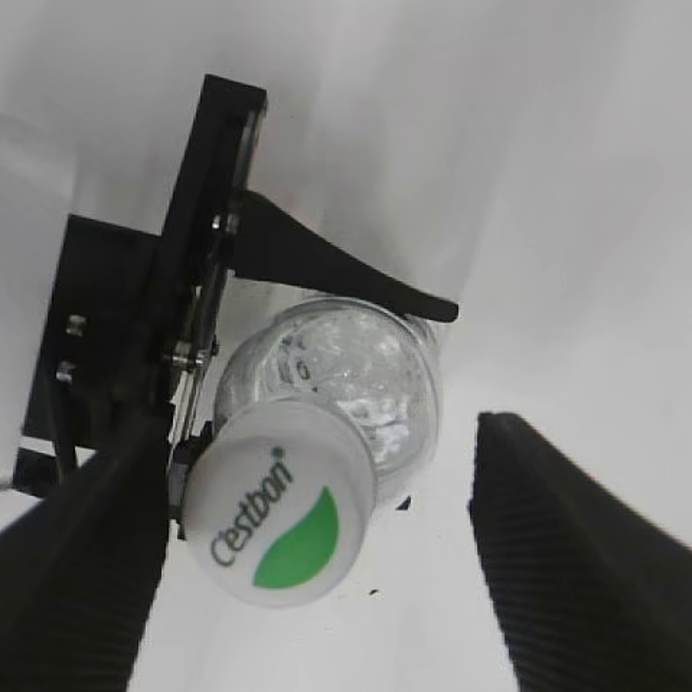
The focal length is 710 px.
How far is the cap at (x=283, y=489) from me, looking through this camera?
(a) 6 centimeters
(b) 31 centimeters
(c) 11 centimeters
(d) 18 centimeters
c
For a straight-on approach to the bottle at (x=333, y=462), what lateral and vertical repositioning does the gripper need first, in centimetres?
right 0 centimeters and up 1 centimeter
